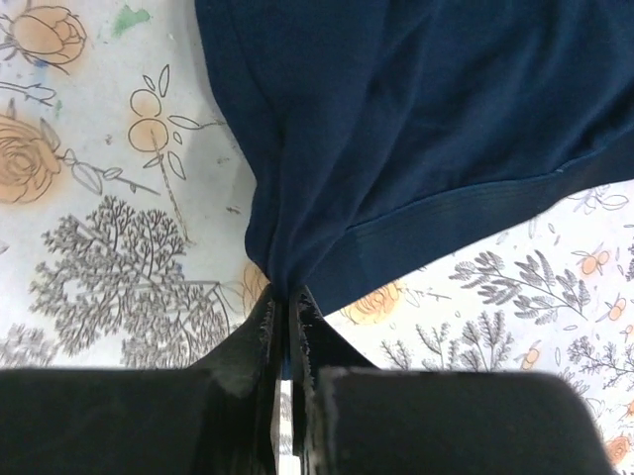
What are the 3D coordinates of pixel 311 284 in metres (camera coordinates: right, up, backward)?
(-0.003, -0.019, -0.177)

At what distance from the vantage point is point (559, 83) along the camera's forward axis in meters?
0.186

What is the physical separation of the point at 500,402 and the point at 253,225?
0.132 m

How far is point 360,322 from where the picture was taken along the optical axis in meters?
0.195

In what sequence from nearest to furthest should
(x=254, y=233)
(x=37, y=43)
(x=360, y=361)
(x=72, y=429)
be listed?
(x=72, y=429), (x=360, y=361), (x=37, y=43), (x=254, y=233)

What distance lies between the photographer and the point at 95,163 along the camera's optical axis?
135mm

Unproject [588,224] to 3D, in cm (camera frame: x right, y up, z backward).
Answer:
(14.6, 0.7, -23.9)

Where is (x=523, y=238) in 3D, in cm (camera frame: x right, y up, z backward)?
(10.4, -0.1, -22.2)

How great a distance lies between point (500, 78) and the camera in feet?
0.577

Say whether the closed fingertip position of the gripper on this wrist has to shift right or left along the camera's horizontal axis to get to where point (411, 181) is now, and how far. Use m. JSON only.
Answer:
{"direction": "right", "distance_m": 0.049}

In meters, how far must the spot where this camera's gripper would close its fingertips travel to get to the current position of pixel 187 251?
0.040

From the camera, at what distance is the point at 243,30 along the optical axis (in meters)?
0.137

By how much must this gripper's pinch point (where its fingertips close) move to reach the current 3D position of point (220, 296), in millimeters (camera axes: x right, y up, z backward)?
(-27, -3, -16)

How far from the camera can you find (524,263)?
22.8 centimetres

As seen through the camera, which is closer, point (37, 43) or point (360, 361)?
point (360, 361)

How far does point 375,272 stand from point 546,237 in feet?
0.336

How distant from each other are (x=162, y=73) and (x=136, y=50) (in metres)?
0.010

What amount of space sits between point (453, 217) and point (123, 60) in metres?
0.144

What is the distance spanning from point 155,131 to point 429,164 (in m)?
0.107

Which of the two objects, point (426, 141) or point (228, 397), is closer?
point (228, 397)

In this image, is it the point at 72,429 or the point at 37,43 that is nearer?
the point at 72,429

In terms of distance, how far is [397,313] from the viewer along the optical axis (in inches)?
7.98

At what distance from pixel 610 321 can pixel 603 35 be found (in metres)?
0.173

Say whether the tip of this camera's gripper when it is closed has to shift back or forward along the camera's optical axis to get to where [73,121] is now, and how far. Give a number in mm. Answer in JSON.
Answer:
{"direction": "back", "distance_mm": 19}

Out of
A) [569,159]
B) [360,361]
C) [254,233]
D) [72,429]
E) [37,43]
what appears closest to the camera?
[72,429]

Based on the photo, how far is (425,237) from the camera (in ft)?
0.632

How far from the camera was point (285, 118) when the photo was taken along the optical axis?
14.7cm
